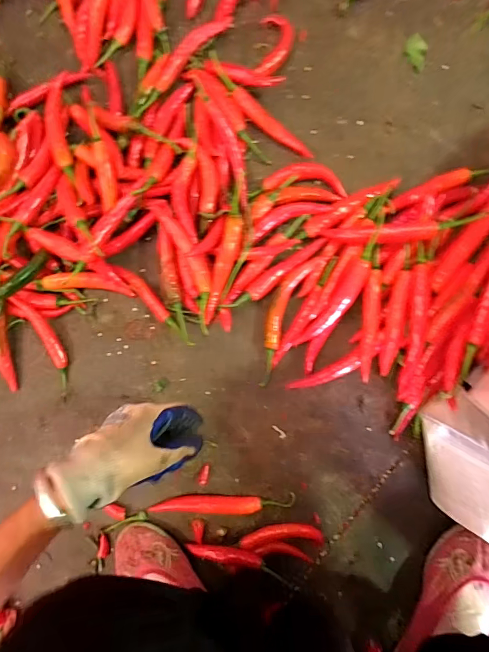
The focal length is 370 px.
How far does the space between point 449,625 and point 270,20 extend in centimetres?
78.3

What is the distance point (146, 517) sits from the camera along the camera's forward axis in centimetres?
49.7

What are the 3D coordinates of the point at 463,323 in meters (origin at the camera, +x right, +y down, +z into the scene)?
(0.254, -0.003, 0.432)

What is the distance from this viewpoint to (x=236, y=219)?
0.466 m

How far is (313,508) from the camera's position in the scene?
489 millimetres

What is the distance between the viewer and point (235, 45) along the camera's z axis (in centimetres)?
50.8

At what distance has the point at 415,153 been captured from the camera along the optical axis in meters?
0.489

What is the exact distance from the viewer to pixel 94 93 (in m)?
0.517

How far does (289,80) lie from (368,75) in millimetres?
106

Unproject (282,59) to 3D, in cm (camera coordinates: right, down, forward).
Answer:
(5.0, -34.9, 48.7)

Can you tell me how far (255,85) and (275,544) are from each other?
1.969 feet

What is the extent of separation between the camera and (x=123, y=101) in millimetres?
513

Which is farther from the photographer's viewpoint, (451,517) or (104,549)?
(104,549)

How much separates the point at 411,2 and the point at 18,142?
21.77 inches

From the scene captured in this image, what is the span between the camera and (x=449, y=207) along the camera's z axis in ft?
1.515

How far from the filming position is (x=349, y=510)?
488 millimetres

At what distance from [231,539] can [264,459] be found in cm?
11.3

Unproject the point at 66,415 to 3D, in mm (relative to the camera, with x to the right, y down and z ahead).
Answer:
(-246, 124, 514)

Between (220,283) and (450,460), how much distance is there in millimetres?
351
